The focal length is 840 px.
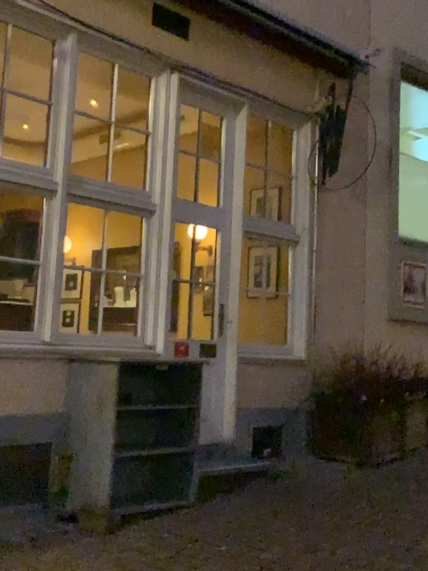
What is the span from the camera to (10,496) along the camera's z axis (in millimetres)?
4758

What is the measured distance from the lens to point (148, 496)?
16.1ft

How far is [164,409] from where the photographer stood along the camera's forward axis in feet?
16.3

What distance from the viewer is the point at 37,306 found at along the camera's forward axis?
16.1ft

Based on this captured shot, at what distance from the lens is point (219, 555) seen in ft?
14.1

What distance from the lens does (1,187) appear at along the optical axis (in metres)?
4.76
